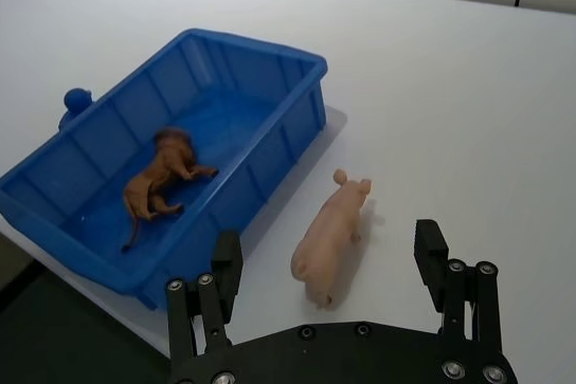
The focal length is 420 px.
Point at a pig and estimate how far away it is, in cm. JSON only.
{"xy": [316, 257], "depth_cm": 26.6}
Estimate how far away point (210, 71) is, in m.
0.467
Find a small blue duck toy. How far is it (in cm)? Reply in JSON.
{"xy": [76, 98], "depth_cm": 44.3}
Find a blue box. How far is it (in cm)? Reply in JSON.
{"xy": [246, 95], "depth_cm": 45.8}
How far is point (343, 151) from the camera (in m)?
0.388
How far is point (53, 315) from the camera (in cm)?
103.4
